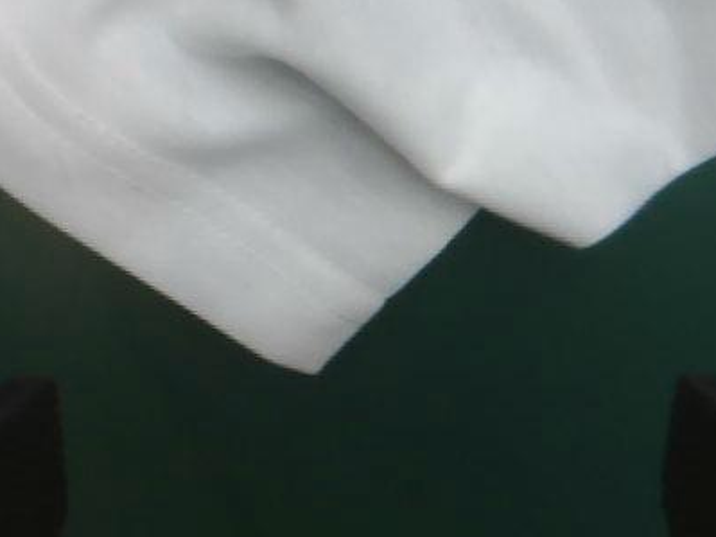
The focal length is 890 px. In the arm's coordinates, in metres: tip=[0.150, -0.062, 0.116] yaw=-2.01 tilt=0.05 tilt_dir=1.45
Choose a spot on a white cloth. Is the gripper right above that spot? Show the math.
White cloth: at (255, 51)
Spot straight below the gripper: (380, 296)
Error right in the image ~ -0.020 m
Error up in the image ~ 0.044 m
Image right, in the arm's axes = (cos(yaw), sin(yaw)) = (cos(-2.01), sin(-2.01)) = (-0.425, -0.905)
Image up, in the arm's axes = (-sin(yaw), cos(yaw)) = (0.905, -0.425)
Move = error right * image right + error up * image up = -0.020 * (-0.425, -0.905) + 0.044 * (0.905, -0.425) = (0.048, -0.001) m
New position = tip + move = (0.150, -0.062) + (0.048, -0.001) = (0.198, -0.063) m
Length of the move = sqrt(0.048**2 + (-0.001)**2) = 0.048 m
Lined up (within 0.02 m)? 0.048 >= 0.02, so no
